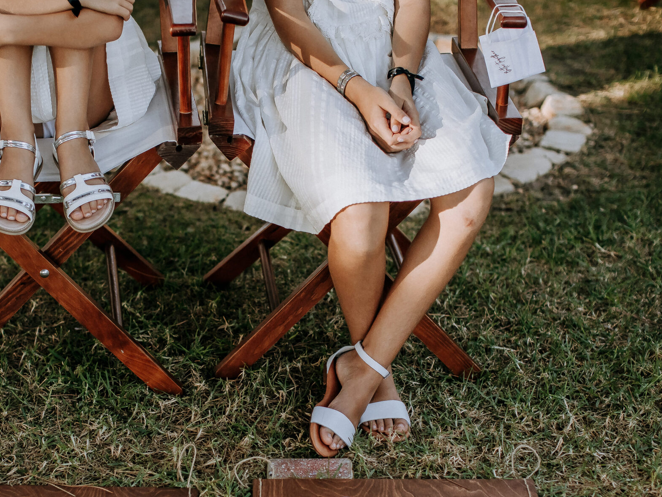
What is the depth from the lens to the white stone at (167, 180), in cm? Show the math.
Opposite edges: (143, 181), (192, 181)
Physical size across the line of sight: about 22.1 cm
Apparent size = 192 - 143 = 49 px
Focal length: about 740 px
Depth = focal length * physical size / apparent size = 740 * 22.1 / 49 = 333.8 cm
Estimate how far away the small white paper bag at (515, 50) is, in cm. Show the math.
Opposite edges: (496, 5), (519, 80)
Physical size across the line of sight: about 21.3 cm
Apparent size = sqrt((519 - 496)^2 + (80 - 5)^2) = 78 px
Depth = focal length * physical size / apparent size = 740 * 21.3 / 78 = 202.1 cm
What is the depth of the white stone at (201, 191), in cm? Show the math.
Opposite edges: (180, 187), (224, 198)
Physical size across the line of sight: about 19.8 cm
Apparent size = sqrt((224 - 180)^2 + (198 - 187)^2) = 45 px
Depth = focal length * physical size / apparent size = 740 * 19.8 / 45 = 325.6 cm
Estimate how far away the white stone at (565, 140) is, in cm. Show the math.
Opposite edges: (541, 138), (584, 144)
Physical size across the line of sight: about 20.5 cm
Apparent size = sqrt((584 - 541)^2 + (144 - 138)^2) = 43 px
Depth = focal length * physical size / apparent size = 740 * 20.5 / 43 = 352.8 cm
